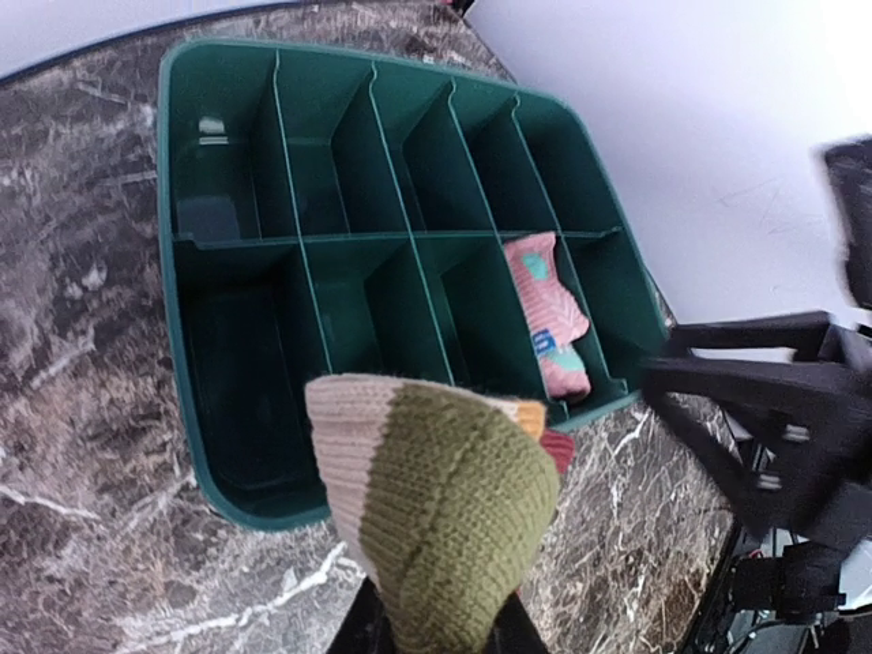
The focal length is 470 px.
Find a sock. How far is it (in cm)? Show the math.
Position in the image: (559, 323)
Edges: (531, 235), (580, 396)
Apparent size = sqrt((580 - 531)^2 + (396 - 235)^2) = 168 px
Physical size: about 10.5 cm
Distance from the camera = focal length * physical size / apparent size = 470 * 10.5 / 168 = 29.4 cm
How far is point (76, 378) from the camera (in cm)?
19.3
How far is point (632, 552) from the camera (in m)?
0.344
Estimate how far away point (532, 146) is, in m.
0.370
